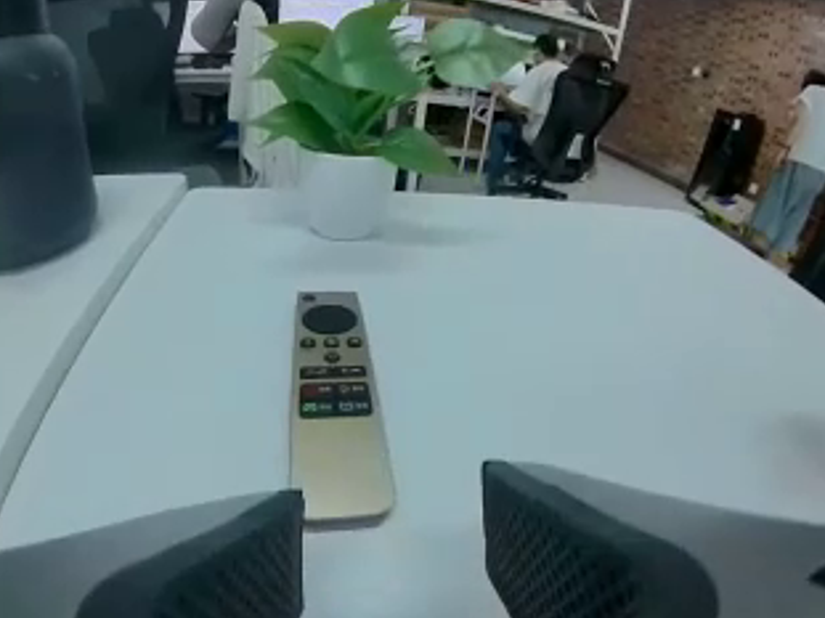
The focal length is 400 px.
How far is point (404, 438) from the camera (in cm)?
19.4
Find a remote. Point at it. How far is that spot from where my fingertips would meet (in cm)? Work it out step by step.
Where the fingertips would meet: pixel (416, 457), depth ~ 11.0 cm
Remote: pixel (340, 465), depth ~ 16.0 cm
Forward = object depth - fingertip depth = 16.0 - 11.0 = 5.0 cm
Right of the fingertips ~ -2.9 cm
Down from the fingertips ~ 2.9 cm
Total distance = sqrt(forward**2 + right**2 + down**2) = sqrt(5.0**2 + (-2.9)**2 + 2.9**2) = 6.5 cm
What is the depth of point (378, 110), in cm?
33.1
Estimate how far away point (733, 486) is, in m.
0.17
